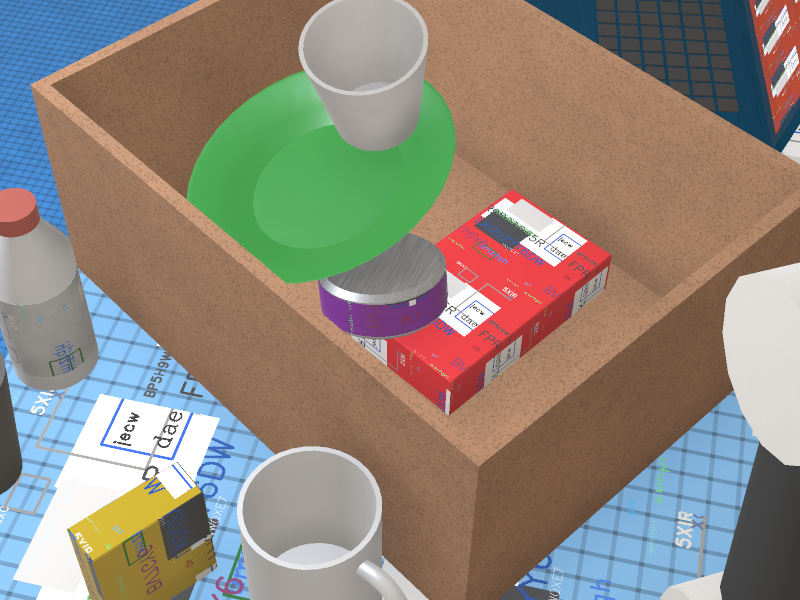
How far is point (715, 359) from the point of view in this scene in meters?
0.80

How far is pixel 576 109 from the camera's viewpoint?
0.89 meters

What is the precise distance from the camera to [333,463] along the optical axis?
2.362 feet

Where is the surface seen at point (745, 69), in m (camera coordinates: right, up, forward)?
(0.294, 0.196, 1.090)

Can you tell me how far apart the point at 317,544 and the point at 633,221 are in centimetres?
32.1

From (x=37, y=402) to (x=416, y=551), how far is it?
29.0 centimetres

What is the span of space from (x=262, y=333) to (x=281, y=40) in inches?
11.59

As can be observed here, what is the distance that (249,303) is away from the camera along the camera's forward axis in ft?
2.41

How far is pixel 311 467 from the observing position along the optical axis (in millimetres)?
726

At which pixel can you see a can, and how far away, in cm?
(389, 291), 81.0 cm

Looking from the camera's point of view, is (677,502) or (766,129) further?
(766,129)

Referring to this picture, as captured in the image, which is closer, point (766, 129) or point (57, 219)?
point (766, 129)

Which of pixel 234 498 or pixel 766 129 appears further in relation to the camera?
pixel 766 129

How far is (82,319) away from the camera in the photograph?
2.773 ft

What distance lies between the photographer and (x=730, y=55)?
1103 millimetres

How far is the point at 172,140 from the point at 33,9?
6.453 feet

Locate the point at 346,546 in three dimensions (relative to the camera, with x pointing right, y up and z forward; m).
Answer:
(-0.033, -0.150, 0.781)

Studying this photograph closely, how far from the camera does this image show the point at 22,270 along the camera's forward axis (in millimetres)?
788
